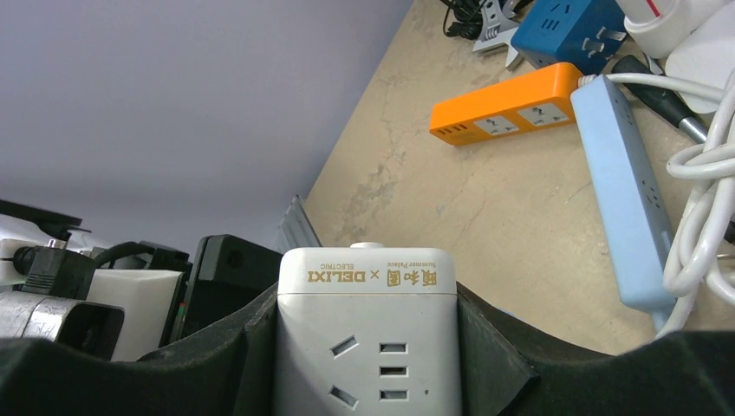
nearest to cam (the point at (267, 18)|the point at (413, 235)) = point at (413, 235)
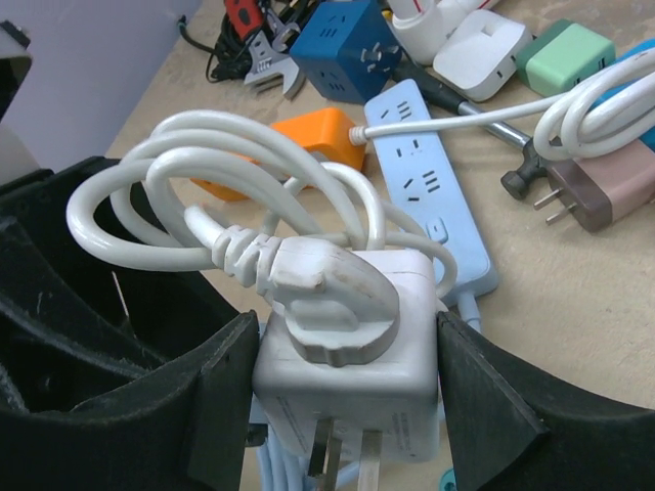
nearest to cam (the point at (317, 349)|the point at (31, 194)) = point at (317, 349)
